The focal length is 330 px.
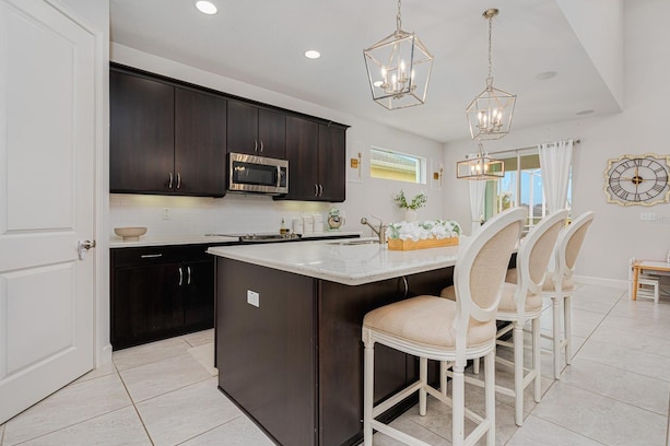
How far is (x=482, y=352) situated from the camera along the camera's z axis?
134 cm

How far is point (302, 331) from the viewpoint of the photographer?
147 cm

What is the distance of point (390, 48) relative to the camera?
10.0 feet

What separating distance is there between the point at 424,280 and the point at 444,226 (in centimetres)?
52

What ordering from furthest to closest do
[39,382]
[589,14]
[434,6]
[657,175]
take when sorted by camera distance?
1. [657,175]
2. [589,14]
3. [434,6]
4. [39,382]

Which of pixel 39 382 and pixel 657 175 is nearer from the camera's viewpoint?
pixel 39 382

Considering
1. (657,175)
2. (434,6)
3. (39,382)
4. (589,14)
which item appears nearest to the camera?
(39,382)

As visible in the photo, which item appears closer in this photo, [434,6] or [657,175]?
[434,6]

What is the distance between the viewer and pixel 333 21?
107 inches

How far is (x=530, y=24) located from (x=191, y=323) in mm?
4030

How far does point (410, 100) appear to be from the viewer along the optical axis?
4552 millimetres

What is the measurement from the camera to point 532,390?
2.08m

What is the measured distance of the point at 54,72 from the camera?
2103mm

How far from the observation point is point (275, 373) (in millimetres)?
1626

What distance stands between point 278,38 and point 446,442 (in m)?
3.28

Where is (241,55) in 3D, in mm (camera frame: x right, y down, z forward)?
(-956, -1710, 3334)

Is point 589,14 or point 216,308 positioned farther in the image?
point 589,14

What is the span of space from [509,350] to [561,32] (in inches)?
110

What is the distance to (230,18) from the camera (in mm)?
2682

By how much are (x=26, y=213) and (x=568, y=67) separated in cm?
488

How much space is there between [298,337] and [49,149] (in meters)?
1.99

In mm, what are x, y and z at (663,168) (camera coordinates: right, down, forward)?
(4667, -767, 4560)

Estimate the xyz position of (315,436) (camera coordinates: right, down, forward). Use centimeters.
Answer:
(-8, 91, 141)
